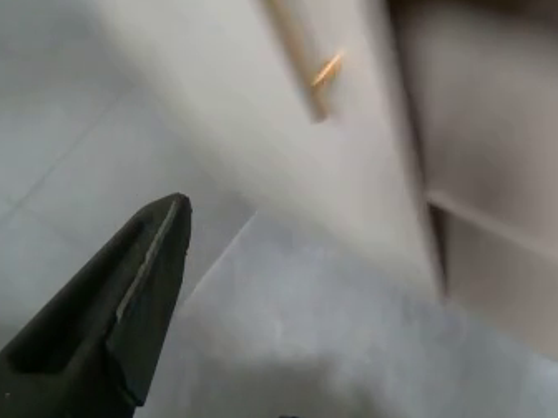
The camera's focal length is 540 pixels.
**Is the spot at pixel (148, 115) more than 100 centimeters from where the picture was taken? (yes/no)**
No

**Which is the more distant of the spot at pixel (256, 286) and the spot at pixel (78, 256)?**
spot at pixel (256, 286)

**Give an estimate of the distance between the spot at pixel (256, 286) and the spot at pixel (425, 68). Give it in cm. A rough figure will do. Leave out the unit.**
55

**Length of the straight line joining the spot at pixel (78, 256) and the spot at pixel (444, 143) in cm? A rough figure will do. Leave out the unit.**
55

